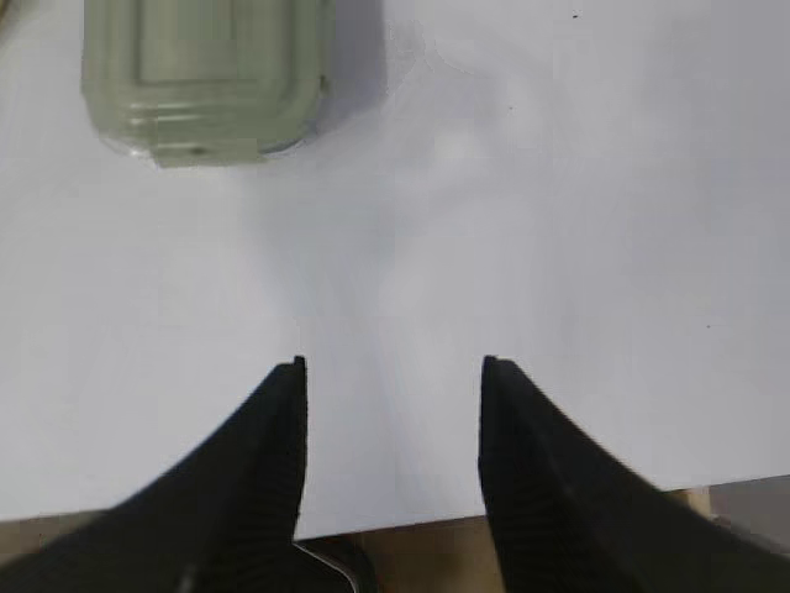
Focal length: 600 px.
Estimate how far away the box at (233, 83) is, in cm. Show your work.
Actual size ≈ 10.4 cm
Edge pixels: (82, 83), (327, 83)
Size in the image = 327 − 82 = 245 px
Depth = focal length × actual size ÷ size in the image = 600 × 10.4 ÷ 245 = 25.5 cm
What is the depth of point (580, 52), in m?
0.33
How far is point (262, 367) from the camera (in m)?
0.30
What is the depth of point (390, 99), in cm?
32.4
